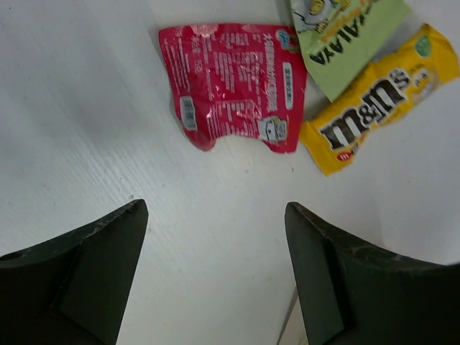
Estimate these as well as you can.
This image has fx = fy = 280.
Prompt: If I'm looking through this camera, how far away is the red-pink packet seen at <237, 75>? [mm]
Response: 184 millimetres

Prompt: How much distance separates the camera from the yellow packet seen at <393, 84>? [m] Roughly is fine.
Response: 0.22 metres

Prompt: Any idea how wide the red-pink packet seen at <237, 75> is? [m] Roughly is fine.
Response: 0.10 metres

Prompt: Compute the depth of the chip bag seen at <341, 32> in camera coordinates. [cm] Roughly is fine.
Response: 20 centimetres

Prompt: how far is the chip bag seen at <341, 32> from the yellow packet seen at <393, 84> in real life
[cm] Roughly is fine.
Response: 6 centimetres

